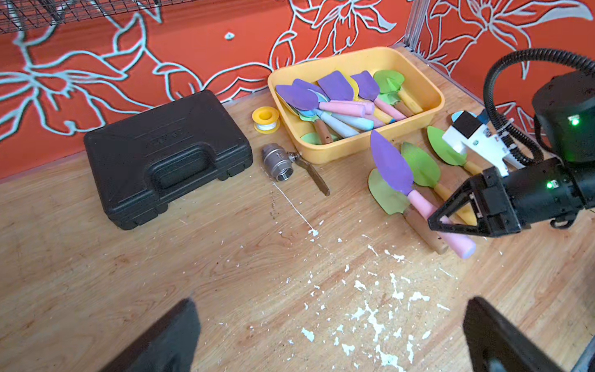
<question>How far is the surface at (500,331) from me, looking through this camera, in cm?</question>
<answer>Maybe 7.2 cm.</answer>
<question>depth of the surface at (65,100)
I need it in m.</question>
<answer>0.533 m.</answer>
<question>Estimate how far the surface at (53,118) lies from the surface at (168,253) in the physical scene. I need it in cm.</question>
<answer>I get 32.8 cm.</answer>
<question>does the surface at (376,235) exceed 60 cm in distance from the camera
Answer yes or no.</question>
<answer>No.</answer>
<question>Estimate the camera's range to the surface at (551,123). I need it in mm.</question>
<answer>It's about 221 mm away.</answer>
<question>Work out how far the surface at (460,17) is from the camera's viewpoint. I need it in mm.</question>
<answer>I'd estimate 679 mm.</answer>
